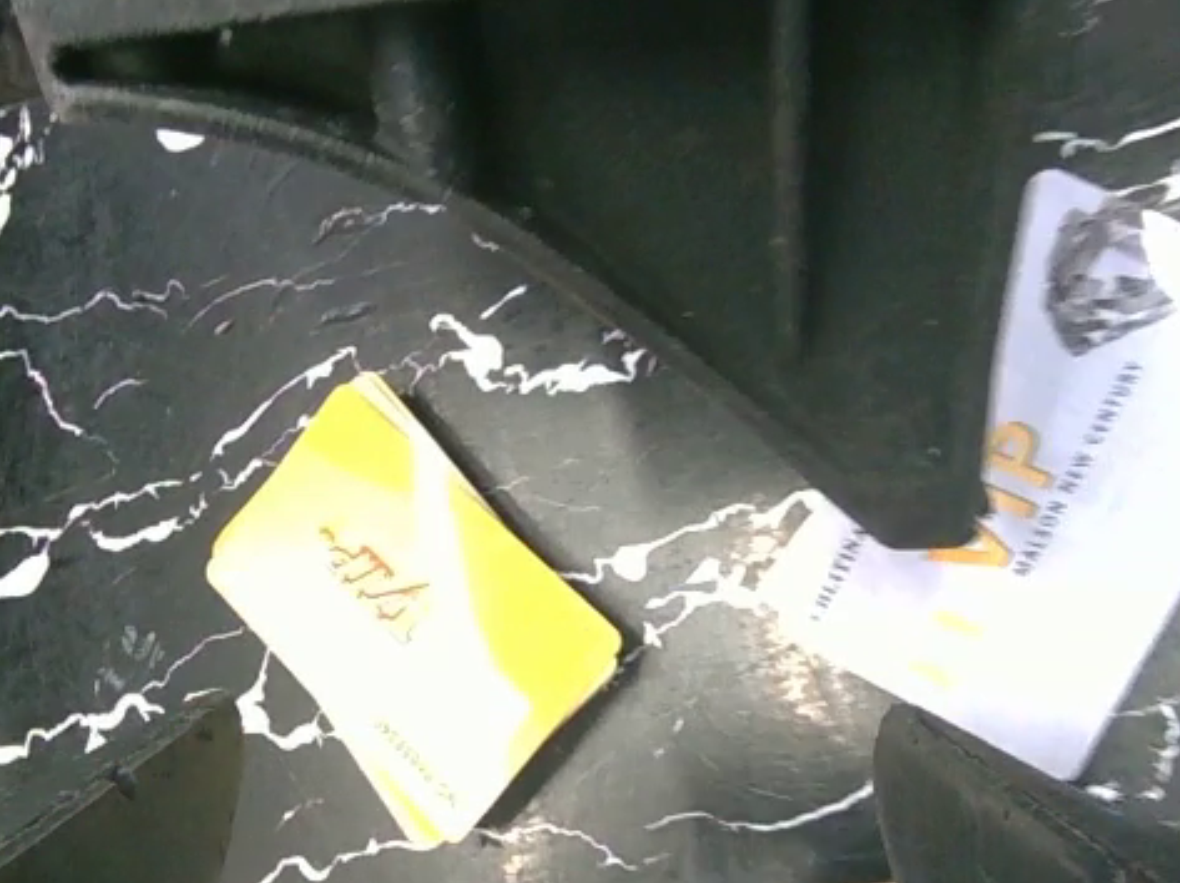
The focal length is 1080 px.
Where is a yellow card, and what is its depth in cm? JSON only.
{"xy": [412, 637], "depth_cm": 21.9}
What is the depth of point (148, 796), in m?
0.12
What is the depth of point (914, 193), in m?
0.12
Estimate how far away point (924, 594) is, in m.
0.18
